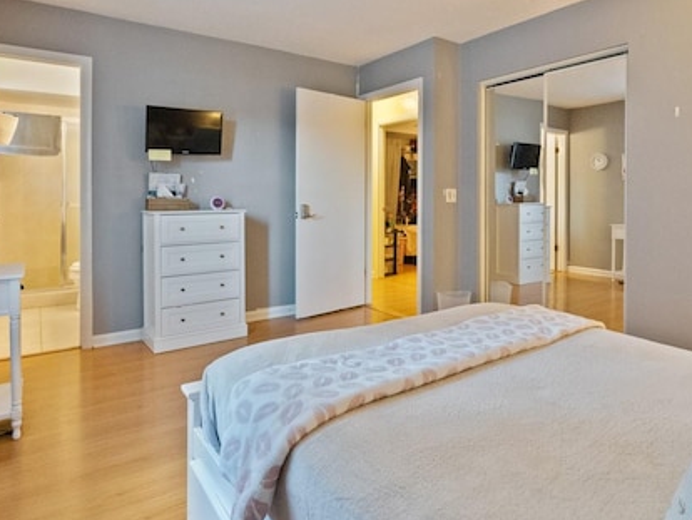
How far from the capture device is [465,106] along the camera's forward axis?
12.7 feet

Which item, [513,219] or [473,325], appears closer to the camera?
[473,325]

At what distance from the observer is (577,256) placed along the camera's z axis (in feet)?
11.9

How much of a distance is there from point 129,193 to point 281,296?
5.16 feet

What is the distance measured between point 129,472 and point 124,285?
1.97 metres

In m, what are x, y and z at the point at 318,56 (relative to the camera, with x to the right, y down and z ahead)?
(-0.25, -1.93, 4.35)

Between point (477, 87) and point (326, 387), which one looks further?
point (477, 87)

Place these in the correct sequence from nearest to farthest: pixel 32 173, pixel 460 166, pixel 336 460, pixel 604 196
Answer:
pixel 336 460 < pixel 604 196 < pixel 460 166 < pixel 32 173

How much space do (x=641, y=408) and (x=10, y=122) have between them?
5735 millimetres

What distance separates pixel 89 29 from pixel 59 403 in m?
2.56

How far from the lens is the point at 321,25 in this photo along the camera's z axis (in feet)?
11.6

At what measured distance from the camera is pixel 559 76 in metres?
3.24

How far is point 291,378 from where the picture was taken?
1.28 metres

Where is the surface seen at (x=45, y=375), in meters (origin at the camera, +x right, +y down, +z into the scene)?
(-1.86, 0.70, 3.22)

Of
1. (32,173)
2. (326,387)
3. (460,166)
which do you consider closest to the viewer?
(326,387)

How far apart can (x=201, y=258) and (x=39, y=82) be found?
274 centimetres

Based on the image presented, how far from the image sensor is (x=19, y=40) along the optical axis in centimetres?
327

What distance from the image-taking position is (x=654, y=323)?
8.93 feet

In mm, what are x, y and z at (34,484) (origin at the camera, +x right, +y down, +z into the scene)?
(-1228, 875, 2097)

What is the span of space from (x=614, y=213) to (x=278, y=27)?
9.43 feet

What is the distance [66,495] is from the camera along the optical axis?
2.01 m

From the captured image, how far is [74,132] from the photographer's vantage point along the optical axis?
555 centimetres

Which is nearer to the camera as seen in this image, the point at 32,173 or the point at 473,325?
the point at 473,325
